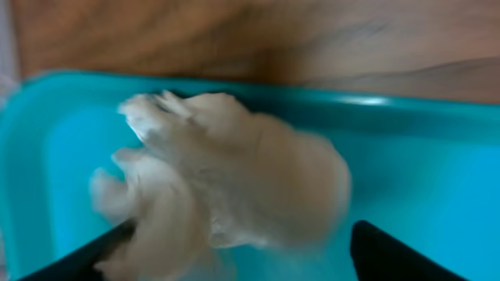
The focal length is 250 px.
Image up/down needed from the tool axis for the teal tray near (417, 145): up
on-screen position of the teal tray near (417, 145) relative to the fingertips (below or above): above
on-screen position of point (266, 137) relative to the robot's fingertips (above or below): above
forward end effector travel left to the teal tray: 2 centimetres
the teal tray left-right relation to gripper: right
